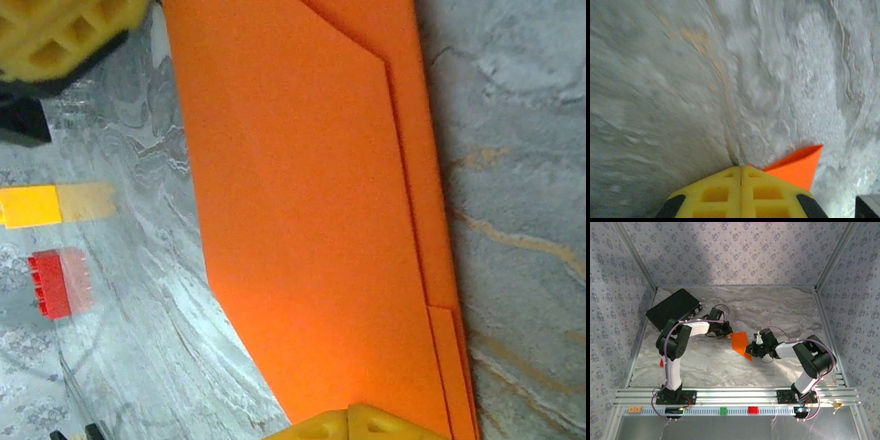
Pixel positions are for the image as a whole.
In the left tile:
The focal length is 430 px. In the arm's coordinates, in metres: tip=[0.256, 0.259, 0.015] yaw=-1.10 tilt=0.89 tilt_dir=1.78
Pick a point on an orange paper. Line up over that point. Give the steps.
Orange paper: at (309, 222)
Where the gripper would land: (362, 422)
Error right in the image ≈ -0.012 m
Error up in the image ≈ 0.044 m
Image right, in the arm's axes = (cos(yaw), sin(yaw)) = (cos(-1.10), sin(-1.10)) = (0.454, -0.891)
Image up, in the arm's axes = (-sin(yaw), cos(yaw)) = (0.891, 0.454)
Move = error right × image right + error up × image up = -0.012 × (0.454, -0.891) + 0.044 × (0.891, 0.454) = (0.034, 0.031) m
Goal = tip + move = (0.256, 0.259) + (0.034, 0.031) = (0.290, 0.290) m
Length of the move = √(0.034² + 0.031²) = 0.046 m
Already lined up (within 0.02 m)? 0.046 ≥ 0.02, so no
